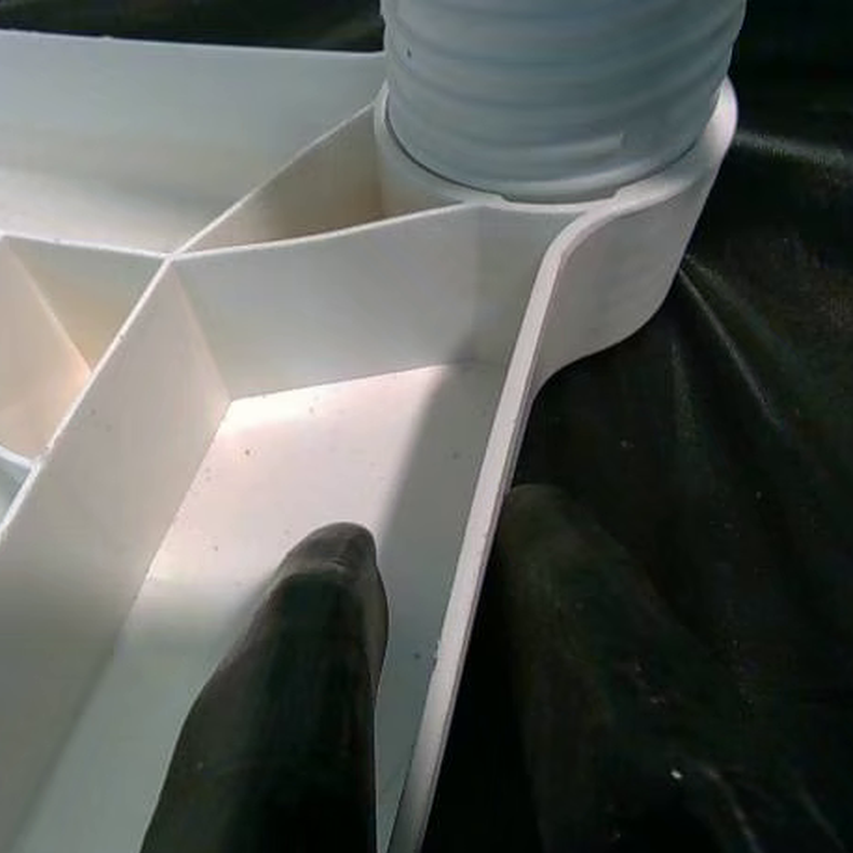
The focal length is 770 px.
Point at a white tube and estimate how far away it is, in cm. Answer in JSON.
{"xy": [531, 101], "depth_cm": 10.5}
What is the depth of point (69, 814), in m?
0.109
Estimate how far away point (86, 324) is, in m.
0.142
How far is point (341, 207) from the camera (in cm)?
14.8
